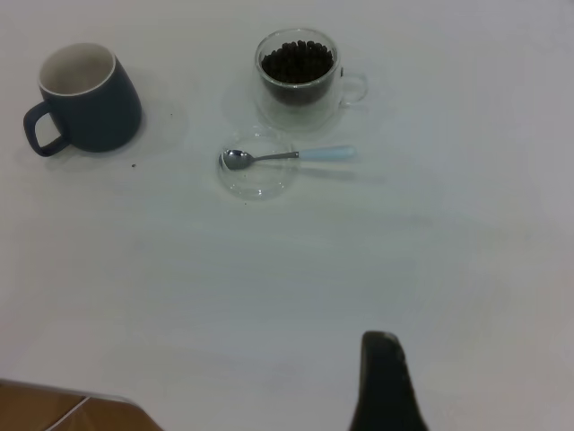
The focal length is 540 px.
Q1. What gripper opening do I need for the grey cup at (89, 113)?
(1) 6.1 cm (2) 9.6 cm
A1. (2)

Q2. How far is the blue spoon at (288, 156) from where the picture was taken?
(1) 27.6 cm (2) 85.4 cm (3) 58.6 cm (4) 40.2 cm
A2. (3)

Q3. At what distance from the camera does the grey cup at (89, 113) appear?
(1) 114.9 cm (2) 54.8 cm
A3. (2)

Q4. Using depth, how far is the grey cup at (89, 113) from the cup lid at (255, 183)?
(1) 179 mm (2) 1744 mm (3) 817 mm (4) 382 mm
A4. (1)

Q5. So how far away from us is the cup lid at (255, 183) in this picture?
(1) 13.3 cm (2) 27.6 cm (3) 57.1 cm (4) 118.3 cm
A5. (3)

